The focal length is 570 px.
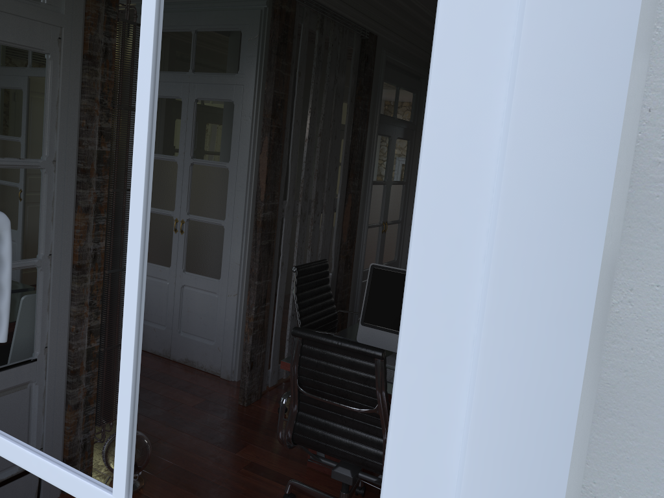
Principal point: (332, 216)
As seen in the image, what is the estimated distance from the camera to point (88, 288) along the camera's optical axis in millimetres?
2727

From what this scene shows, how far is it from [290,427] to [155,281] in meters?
2.43

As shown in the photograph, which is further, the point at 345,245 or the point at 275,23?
the point at 345,245

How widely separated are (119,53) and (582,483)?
2698mm

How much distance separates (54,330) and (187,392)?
161 centimetres

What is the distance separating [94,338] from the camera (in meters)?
2.80

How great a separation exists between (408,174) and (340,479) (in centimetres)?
394

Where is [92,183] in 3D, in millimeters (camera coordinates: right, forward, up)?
(-1112, 2664, 153)

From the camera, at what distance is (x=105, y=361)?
2.86m

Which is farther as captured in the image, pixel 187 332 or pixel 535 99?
pixel 187 332

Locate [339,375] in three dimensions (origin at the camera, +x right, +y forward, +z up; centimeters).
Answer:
(3, 238, -66)

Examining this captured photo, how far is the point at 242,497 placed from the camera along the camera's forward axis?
2905mm

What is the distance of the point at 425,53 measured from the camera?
18.6 feet

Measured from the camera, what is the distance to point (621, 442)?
43 centimetres

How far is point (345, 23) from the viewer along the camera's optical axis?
4336mm

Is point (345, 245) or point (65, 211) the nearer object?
point (65, 211)

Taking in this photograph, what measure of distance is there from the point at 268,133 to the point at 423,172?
340 cm

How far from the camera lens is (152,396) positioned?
391cm

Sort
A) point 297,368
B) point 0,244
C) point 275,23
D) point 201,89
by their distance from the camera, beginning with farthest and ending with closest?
point 201,89
point 275,23
point 297,368
point 0,244

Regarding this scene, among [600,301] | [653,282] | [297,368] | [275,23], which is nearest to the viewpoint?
[600,301]

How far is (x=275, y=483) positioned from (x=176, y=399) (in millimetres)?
1166

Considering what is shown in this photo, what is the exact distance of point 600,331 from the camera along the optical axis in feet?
0.99

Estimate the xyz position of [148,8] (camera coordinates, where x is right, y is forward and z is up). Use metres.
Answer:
(-0.16, 0.51, 0.18)
